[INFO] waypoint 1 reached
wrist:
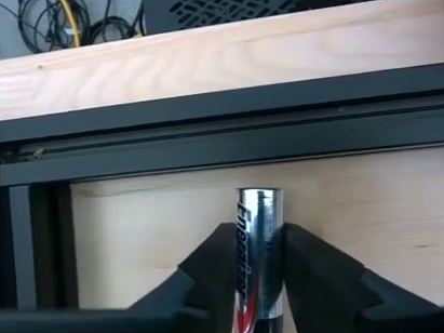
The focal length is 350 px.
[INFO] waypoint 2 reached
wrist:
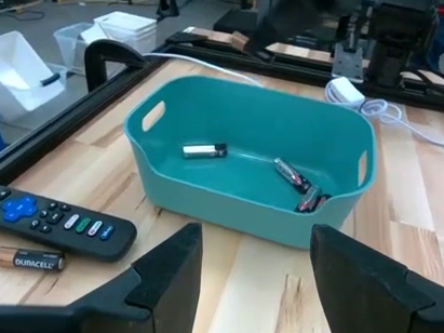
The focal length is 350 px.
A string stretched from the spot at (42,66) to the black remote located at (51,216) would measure 195.4 centimetres.
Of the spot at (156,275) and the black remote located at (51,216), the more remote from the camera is the black remote located at (51,216).
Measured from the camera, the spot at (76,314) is 3.6 centimetres away.
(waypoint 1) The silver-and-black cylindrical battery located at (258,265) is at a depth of 8.8 centimetres.
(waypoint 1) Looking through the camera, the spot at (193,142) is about 9.0 centimetres away.
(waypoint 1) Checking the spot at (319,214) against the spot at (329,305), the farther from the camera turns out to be the spot at (319,214).
